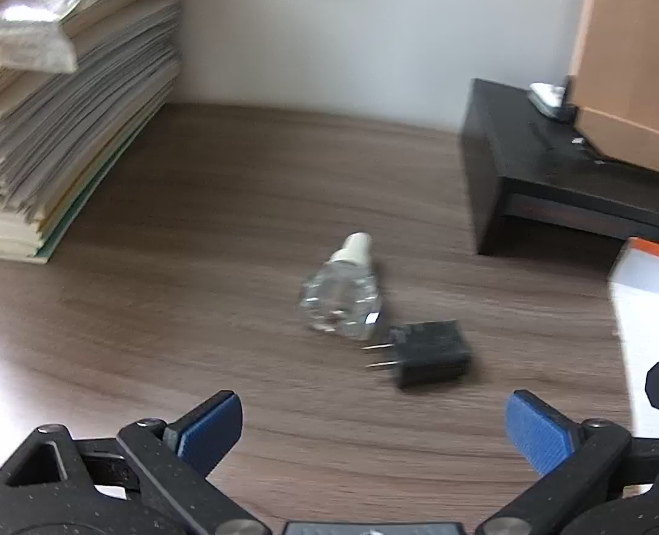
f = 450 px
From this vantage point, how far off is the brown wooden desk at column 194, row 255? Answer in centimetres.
It's roughly 33.2 centimetres from the lens.
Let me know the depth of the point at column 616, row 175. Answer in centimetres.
That's 31.7 centimetres.
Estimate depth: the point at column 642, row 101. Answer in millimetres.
It's about 299 millimetres away.
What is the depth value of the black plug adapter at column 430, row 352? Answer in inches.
Estimated at 10.0 inches.
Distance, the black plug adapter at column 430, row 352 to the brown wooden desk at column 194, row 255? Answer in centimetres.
About 18.7 centimetres apart.
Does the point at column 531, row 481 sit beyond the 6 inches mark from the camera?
Yes
